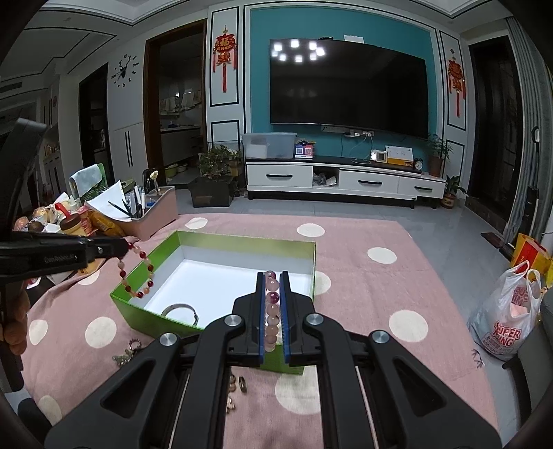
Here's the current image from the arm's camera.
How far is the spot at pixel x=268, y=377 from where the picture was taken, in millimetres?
209

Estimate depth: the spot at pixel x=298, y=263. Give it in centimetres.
37.8

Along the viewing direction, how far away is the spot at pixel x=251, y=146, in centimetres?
181.3

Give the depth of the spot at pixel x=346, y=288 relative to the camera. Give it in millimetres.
349

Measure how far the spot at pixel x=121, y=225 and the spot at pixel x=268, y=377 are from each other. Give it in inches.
20.9

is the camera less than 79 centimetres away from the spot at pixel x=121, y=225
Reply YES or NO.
YES

